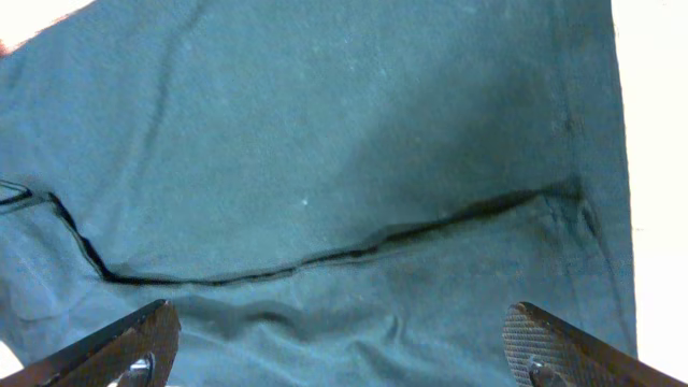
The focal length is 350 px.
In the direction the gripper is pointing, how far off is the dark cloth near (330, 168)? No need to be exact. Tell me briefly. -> Roughly 127 mm ahead of the tips.
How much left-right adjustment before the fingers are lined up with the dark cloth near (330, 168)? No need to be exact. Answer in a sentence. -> It's 7 mm to the left.
